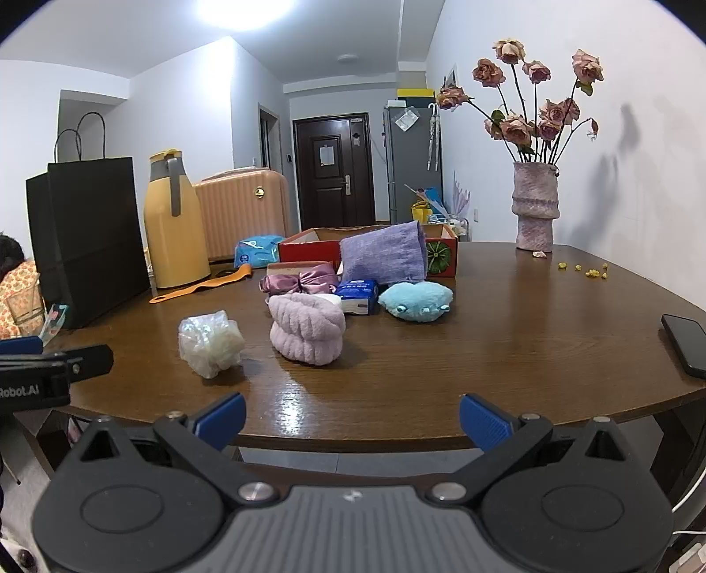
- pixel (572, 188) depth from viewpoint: 81.4 cm
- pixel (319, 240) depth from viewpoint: 79.7 cm
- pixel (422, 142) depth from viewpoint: 291.5 cm
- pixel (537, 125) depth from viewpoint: 58.8 cm
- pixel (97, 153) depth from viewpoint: 259.1 cm
